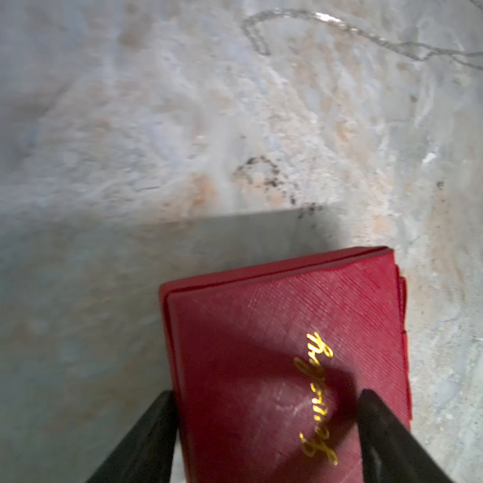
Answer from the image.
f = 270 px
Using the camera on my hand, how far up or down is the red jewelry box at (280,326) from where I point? 2.6 cm up
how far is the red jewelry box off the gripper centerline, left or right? 0.5 cm right
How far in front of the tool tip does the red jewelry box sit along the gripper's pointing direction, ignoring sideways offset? 0.6 cm
